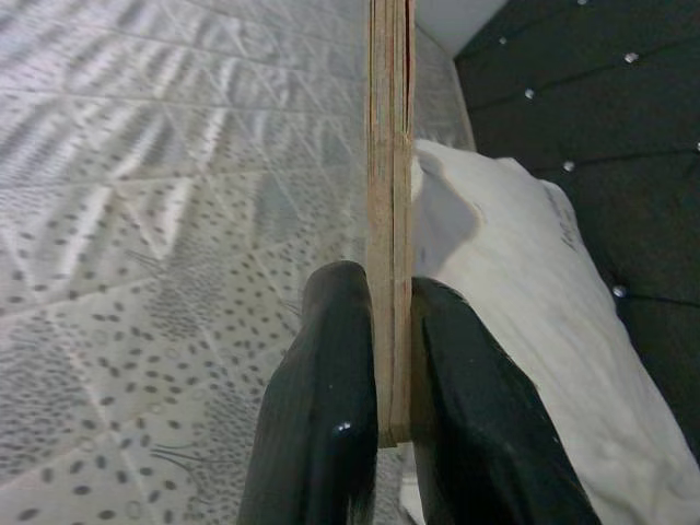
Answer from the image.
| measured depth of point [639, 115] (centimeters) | 78.7 |
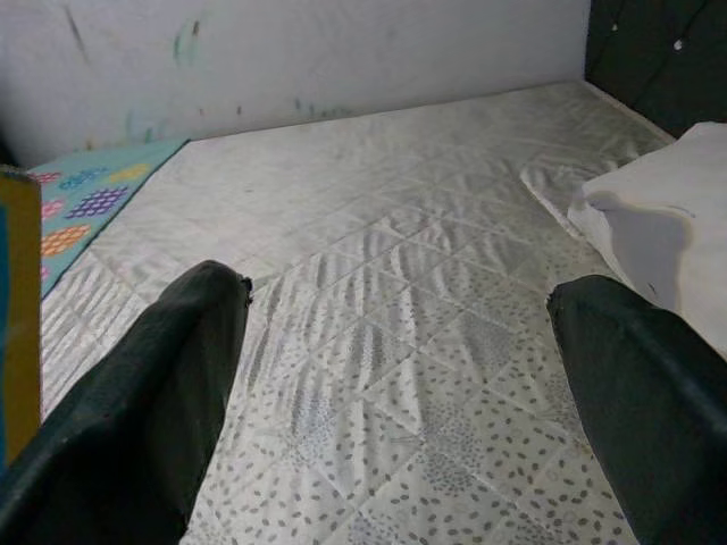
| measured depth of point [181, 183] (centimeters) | 121.4 |
